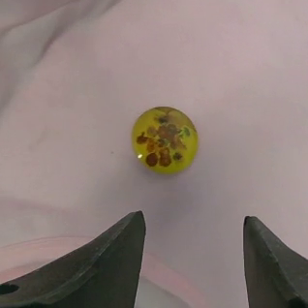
the brooch located at [165, 140] width estimate: 4.1 cm
viewer distance to the collar located at [190, 302]: 25.1 cm
point-to-point distance the brooch located at [165, 140]–the collar located at [190, 302]: 10.8 cm
